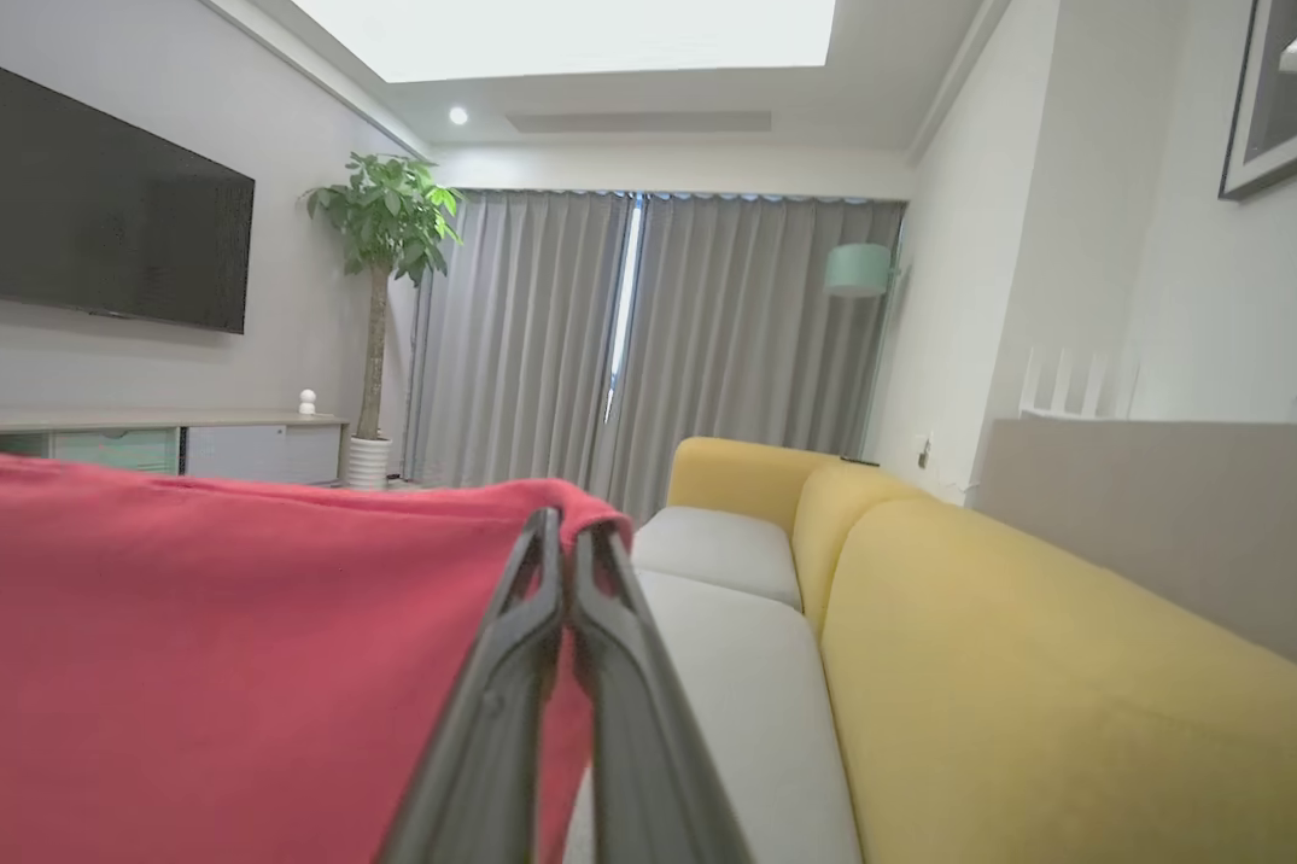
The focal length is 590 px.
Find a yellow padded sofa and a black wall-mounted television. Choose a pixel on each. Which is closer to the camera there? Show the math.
Yellow padded sofa: at (995, 670), depth ≈ 53.3 cm
Black wall-mounted television: at (81, 188), depth ≈ 198.3 cm
Compare the depths: 53.3 < 198.3
Answer: yellow padded sofa
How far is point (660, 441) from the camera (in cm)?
365.0
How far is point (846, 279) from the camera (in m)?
2.794
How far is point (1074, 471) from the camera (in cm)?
102.5
